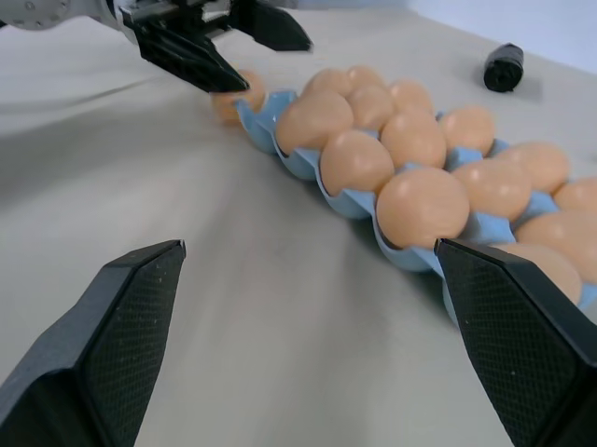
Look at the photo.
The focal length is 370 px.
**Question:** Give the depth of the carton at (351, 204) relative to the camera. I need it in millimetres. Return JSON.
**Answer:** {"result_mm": 202}

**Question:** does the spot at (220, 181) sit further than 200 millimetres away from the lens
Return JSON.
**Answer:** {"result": true}

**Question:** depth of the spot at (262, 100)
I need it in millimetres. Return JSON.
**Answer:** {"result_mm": 301}

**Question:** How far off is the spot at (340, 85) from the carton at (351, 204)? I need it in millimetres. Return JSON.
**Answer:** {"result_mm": 125}

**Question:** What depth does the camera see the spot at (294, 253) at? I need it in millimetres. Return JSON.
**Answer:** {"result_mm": 204}

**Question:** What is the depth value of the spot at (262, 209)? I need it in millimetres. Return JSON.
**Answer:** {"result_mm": 233}

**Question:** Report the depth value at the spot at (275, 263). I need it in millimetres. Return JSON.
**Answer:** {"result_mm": 198}

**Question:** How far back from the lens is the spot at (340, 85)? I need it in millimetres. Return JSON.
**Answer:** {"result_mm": 283}

